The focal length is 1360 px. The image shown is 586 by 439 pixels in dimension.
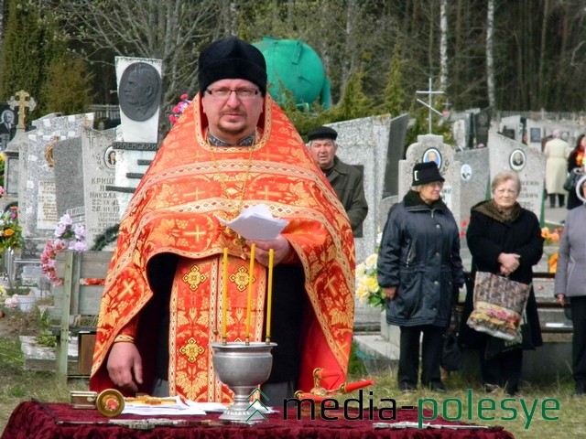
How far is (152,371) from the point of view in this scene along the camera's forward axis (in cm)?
486

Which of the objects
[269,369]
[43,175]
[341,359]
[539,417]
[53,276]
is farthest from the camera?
[43,175]

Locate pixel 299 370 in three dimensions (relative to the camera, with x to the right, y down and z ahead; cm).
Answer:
(2, 54, 483)

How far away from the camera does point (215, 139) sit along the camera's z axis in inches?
195

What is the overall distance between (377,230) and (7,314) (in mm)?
4084

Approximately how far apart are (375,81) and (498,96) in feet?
45.6

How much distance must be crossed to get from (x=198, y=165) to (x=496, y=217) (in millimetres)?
5082

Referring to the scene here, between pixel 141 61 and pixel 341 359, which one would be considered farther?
pixel 141 61

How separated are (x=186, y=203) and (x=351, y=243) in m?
0.65

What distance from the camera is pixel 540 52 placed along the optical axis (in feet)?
180

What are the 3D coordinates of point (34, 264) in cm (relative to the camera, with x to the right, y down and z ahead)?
(-361, 63, 1895)

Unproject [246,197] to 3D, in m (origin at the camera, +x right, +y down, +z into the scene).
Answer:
(-0.16, -0.08, 4.84)

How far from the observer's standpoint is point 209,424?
356 centimetres

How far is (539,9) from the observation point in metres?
54.8

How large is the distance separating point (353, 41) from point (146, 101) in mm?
22962

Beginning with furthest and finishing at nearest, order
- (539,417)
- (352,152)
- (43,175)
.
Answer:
(43,175) → (352,152) → (539,417)

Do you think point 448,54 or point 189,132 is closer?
point 189,132

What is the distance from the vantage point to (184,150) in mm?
4965

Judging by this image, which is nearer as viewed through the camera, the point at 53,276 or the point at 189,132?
the point at 189,132

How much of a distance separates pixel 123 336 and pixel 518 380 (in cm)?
566

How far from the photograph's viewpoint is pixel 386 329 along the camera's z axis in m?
11.7

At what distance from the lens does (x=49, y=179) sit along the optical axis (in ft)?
62.0

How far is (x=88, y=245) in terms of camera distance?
13.5 metres
